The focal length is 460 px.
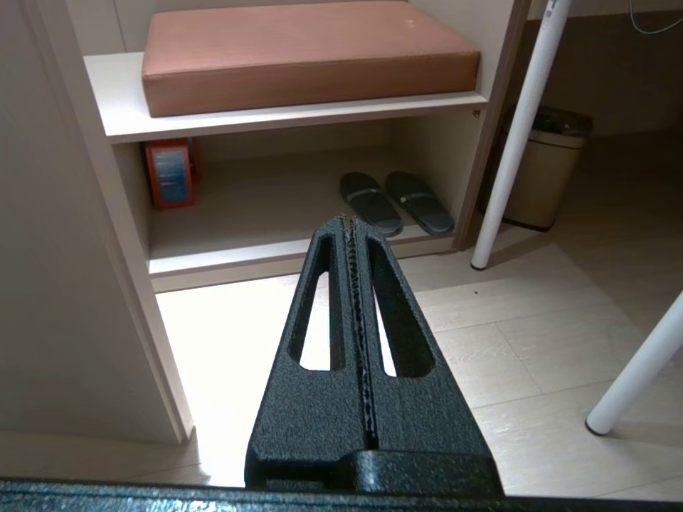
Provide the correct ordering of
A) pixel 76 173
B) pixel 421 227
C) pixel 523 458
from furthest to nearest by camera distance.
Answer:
pixel 421 227
pixel 523 458
pixel 76 173

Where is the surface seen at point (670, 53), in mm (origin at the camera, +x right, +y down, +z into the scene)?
(1152, -713, 1716)

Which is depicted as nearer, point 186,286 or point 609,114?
point 186,286

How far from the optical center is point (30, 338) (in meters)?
0.628

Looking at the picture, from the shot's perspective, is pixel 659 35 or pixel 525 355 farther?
pixel 659 35

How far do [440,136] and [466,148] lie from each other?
0.394 feet

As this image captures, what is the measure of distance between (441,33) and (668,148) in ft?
3.879

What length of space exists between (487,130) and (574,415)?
0.625 meters

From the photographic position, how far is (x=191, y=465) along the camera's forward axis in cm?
80.9

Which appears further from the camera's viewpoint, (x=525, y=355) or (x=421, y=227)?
(x=421, y=227)

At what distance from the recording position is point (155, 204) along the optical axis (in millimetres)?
1270

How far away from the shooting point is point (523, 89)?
0.945 metres

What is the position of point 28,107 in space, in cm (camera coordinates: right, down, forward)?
(-29.7, -14.2, 41.0)

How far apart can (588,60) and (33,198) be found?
69.41 inches

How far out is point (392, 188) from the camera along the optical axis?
134.8 cm

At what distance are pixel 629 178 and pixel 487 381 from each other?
40.35 inches

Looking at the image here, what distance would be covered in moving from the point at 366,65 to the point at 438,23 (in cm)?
29.3

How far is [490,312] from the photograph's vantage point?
44.55 inches

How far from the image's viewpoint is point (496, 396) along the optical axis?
3.156ft

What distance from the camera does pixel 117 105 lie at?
3.082ft

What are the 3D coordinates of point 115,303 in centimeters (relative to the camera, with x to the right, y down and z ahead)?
(-29.7, 6.2, 58.0)

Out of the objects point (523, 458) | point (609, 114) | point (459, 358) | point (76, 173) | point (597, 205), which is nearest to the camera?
point (76, 173)

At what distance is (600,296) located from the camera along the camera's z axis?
3.887 feet
